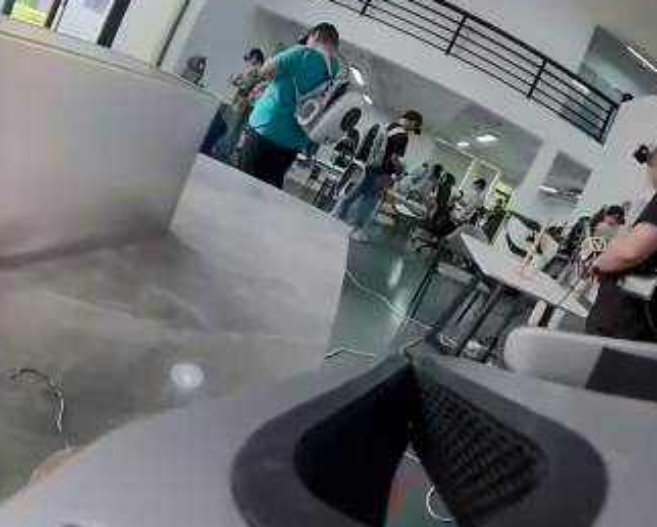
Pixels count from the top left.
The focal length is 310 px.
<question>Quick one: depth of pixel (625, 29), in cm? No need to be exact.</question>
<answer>267 cm</answer>
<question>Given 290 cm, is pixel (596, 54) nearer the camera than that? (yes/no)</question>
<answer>No</answer>
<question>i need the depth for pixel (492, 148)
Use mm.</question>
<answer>5672 mm</answer>
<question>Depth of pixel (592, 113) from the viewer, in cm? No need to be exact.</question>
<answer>343 cm</answer>
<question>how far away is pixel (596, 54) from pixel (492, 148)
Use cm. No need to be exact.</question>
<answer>305 cm</answer>
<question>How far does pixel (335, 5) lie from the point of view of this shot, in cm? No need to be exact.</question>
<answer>367 cm</answer>
